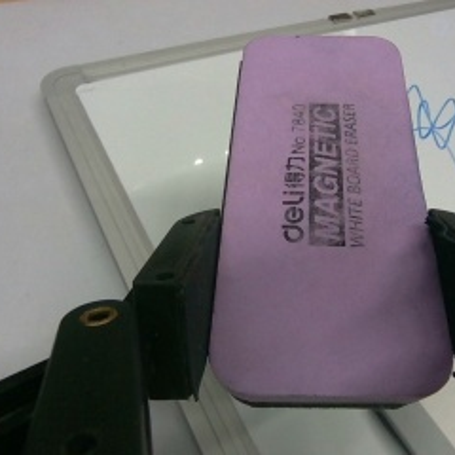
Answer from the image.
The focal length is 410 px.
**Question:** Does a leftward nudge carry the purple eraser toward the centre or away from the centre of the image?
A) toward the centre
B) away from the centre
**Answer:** A

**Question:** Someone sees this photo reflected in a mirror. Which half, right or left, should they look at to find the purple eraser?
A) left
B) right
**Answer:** A

